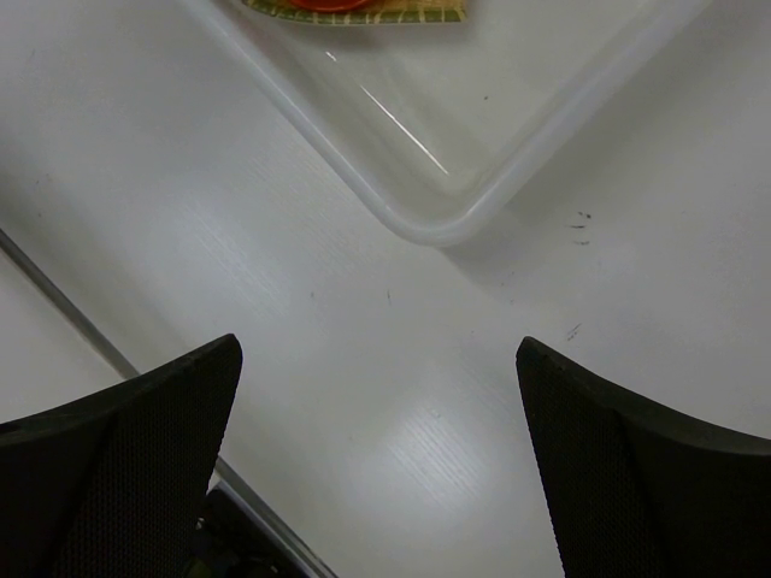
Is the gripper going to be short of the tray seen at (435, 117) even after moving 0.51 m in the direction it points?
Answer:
no
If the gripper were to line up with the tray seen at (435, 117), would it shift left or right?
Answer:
right
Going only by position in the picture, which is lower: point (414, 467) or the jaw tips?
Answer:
point (414, 467)
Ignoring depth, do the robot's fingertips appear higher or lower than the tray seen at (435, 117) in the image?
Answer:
lower
